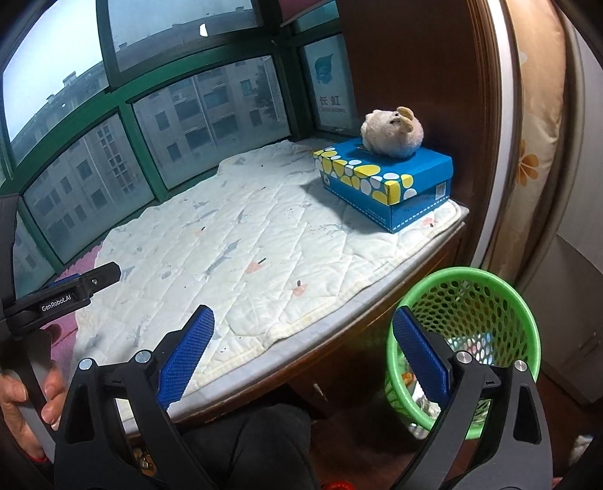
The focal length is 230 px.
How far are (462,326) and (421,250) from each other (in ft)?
0.776

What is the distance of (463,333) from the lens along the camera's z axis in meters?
0.378

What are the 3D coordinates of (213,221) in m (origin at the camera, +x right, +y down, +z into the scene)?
(-0.211, -0.052, 0.513)

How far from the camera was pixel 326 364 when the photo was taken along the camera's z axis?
0.311m

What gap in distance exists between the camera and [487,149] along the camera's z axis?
0.270 metres

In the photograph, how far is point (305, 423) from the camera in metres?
0.375

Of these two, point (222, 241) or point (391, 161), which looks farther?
point (222, 241)

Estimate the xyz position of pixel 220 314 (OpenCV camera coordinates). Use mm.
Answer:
(-114, 98, 294)

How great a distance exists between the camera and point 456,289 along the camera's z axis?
33.7 cm

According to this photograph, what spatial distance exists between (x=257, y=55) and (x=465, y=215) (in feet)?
2.822

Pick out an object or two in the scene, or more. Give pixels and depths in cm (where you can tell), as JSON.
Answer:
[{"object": "plush toy", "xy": [392, 132], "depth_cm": 29.4}, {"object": "green mesh trash basket", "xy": [485, 302]}, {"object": "blue tissue box", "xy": [388, 181], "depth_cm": 28.4}]

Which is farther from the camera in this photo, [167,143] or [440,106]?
[167,143]

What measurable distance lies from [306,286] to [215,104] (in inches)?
30.03

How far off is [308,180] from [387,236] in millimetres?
278

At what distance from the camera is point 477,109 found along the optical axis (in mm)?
237

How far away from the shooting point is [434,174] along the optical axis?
0.993 ft

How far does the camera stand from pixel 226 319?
0.937 ft

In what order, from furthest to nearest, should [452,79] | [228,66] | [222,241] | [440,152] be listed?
1. [228,66]
2. [222,241]
3. [440,152]
4. [452,79]
